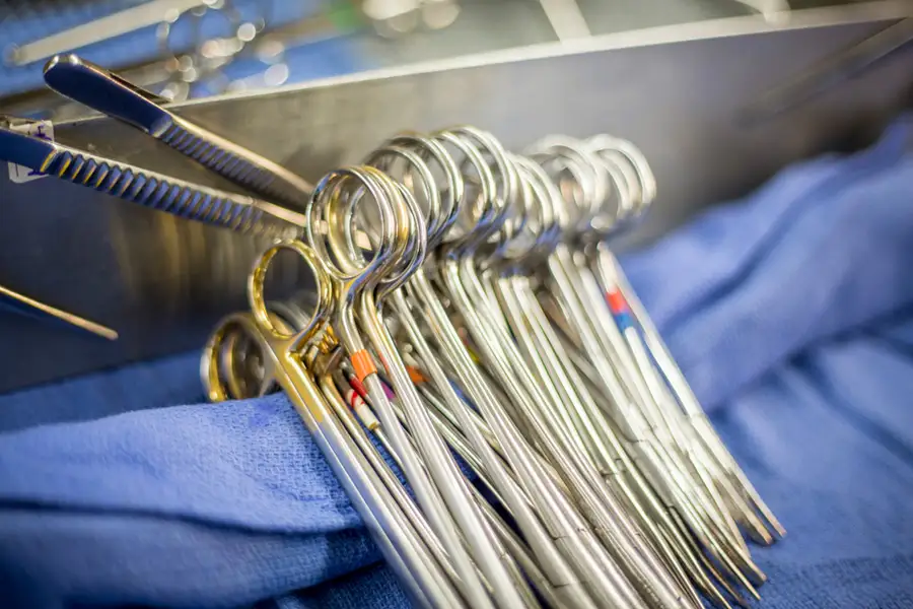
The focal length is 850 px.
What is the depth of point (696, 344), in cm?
30.2
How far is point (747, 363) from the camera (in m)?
0.308
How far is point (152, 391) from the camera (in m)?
0.290
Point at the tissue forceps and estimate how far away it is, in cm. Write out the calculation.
Position in the image: (172, 129)
Edge pixels: (49, 62), (306, 200)
Apparent size = √((306 − 49)² + (200 − 62)²) = 292 px
Real size ≈ 8.5 cm
Distance = focal length × real size ÷ apparent size = 850 × 8.5 ÷ 292 = 24.7 cm
